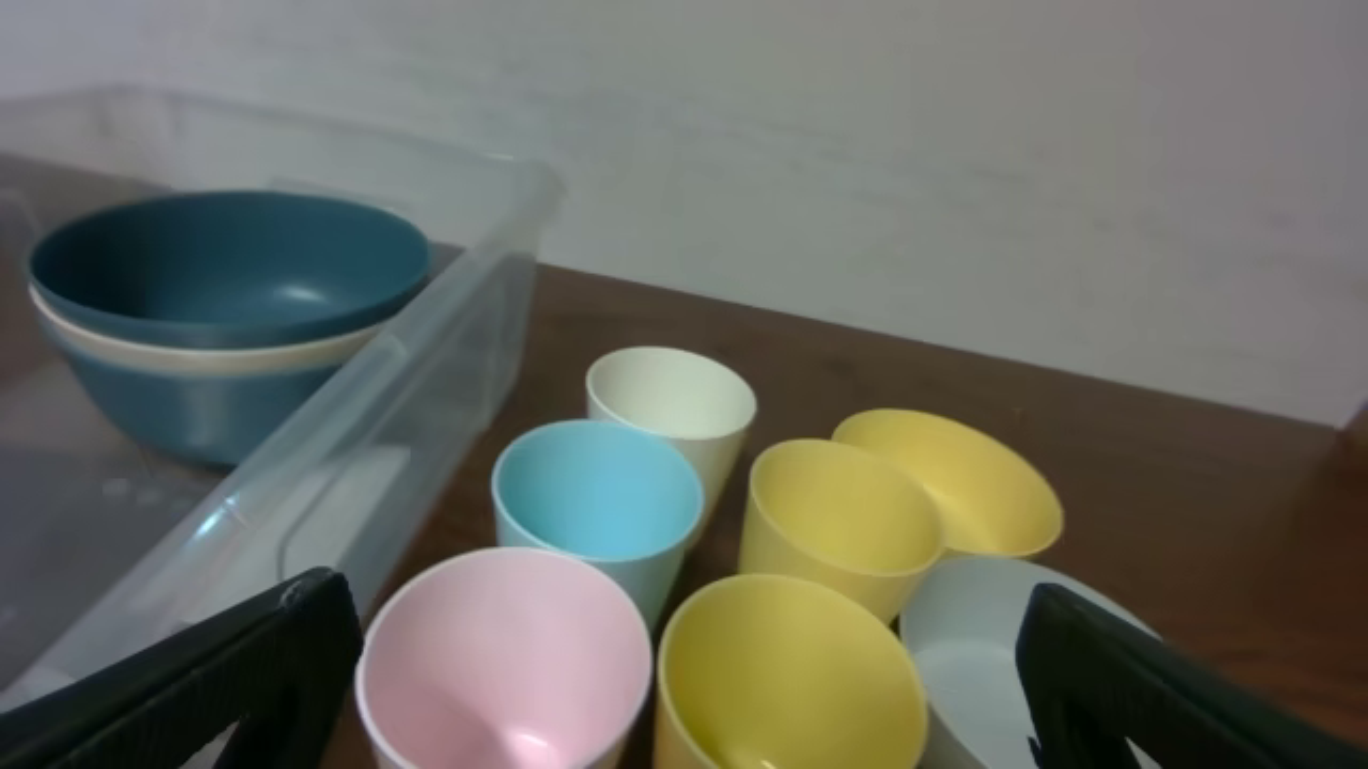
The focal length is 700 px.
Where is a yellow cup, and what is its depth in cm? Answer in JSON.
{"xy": [843, 520], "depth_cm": 31.0}
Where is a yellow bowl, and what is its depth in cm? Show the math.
Pixel: (995, 498)
Edge pixels: (891, 410), (1033, 555)
Size in the image = sqrt((1033 - 891)^2 + (555 - 410)^2) = 203 px
Physical size ≈ 10.6 cm
Depth = focal length * physical size / size in the image = 700 * 10.6 / 203 = 36.6 cm
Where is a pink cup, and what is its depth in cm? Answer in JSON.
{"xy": [505, 658], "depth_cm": 23.4}
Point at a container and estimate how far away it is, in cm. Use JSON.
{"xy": [330, 471], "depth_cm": 18.9}
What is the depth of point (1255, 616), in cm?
37.5
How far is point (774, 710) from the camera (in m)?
0.25
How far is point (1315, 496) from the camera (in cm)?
49.8
